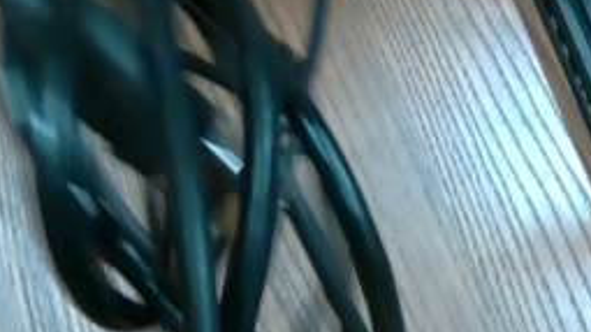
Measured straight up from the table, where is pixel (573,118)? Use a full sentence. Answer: Measured up from the table, pixel (573,118) is at 0.00 m.
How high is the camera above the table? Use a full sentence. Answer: The camera is 0.37 m above the table.
